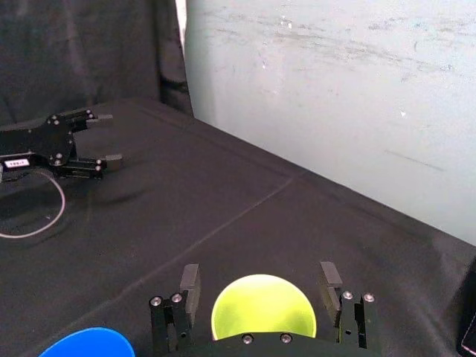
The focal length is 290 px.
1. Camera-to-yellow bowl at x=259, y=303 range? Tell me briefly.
It's 0.226 metres away.
